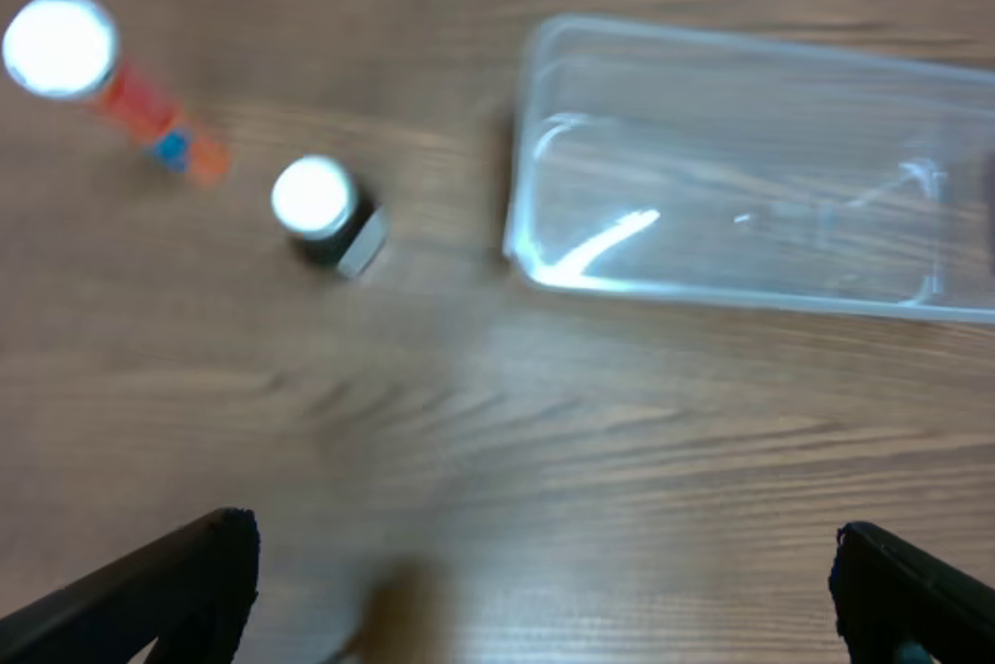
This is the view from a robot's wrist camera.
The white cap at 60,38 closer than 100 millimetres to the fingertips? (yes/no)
no

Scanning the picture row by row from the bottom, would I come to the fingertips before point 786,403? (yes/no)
yes

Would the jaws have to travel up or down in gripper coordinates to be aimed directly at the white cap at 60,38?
up

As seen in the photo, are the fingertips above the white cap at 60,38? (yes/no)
no

